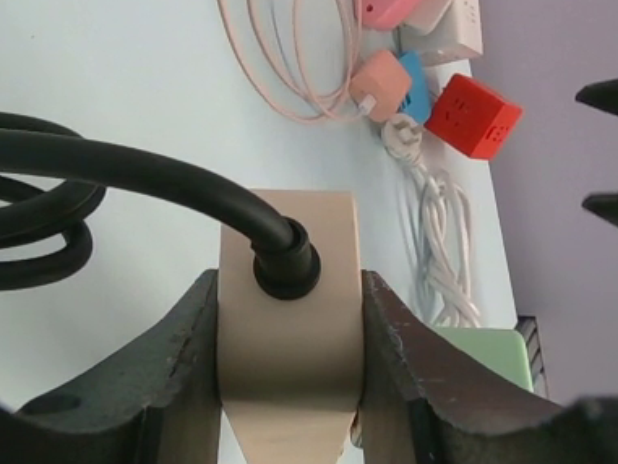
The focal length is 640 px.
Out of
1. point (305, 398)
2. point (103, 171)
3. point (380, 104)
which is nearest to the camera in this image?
point (103, 171)

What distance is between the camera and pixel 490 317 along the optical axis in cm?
71.7

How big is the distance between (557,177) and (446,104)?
0.831 feet

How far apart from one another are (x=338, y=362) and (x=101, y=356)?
0.668 feet

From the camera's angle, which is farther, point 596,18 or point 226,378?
point 596,18

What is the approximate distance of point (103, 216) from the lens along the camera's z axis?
1.001 ft

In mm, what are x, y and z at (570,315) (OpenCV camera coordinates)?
(338, 108, 826)

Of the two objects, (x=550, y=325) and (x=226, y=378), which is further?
(x=550, y=325)

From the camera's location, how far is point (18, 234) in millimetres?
133

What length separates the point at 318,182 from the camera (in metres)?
0.458

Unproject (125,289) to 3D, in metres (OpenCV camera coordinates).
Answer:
(-0.091, 0.028, 0.314)

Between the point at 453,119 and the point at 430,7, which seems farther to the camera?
the point at 453,119

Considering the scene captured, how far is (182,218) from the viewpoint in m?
0.348

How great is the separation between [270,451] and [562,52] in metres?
0.668

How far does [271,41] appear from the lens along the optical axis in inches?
16.64

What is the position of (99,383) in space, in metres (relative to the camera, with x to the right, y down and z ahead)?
(-0.028, 0.020, 0.085)

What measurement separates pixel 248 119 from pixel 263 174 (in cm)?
3.6

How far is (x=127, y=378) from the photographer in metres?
0.087

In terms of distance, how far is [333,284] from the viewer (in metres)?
0.132

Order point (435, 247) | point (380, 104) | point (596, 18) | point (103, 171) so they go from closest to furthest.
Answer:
point (103, 171) → point (380, 104) → point (435, 247) → point (596, 18)

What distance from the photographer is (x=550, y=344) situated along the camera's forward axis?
856 millimetres

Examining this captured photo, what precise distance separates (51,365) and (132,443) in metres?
0.238

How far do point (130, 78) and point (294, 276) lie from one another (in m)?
0.234
